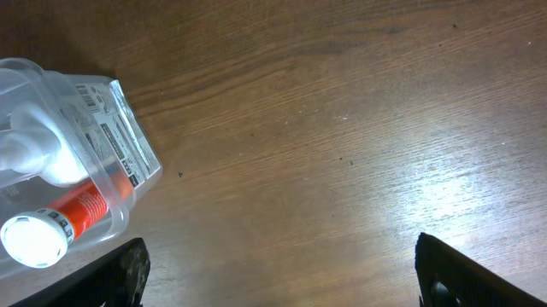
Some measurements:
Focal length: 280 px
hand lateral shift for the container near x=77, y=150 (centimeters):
left 12.8
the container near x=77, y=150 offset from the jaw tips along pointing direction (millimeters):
92
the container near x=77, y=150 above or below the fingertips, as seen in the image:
above
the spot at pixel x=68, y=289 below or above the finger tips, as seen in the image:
below
